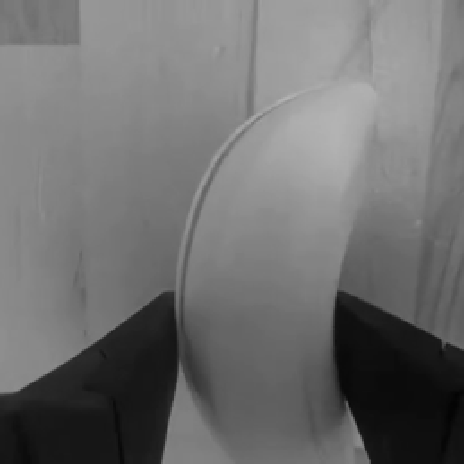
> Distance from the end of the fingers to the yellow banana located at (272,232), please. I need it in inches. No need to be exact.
1 inch.
